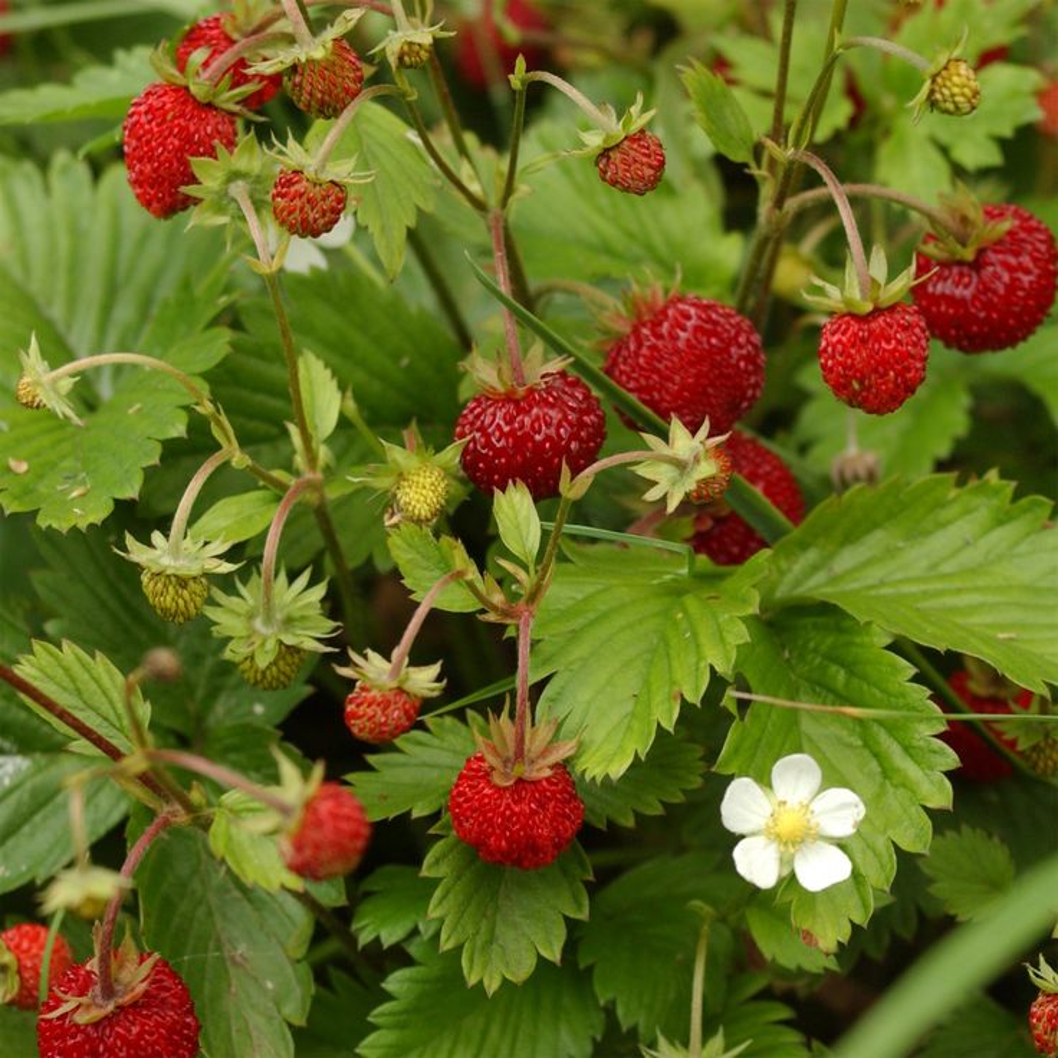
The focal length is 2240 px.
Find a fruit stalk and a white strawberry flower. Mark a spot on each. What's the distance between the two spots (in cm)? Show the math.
Fruit stalk: pixel (115, 907), depth ≈ 21.3 cm
White strawberry flower: pixel (791, 825), depth ≈ 22.9 cm
Difference in the image plane ≈ 6.6 cm
Depth difference = 22.9 − 21.3 = 1.6 cm
Straight-line distance = √(difference in the image plane² + depth difference²) = √(6.6² + 1.6²) = 6.8 cm
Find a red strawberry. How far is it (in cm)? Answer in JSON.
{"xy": [689, 360], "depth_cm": 25.1}
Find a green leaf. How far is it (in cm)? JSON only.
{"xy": [843, 748], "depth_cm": 24.0}
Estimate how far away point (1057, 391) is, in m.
0.297
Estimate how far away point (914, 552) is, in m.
0.256
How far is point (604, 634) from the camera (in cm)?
23.9
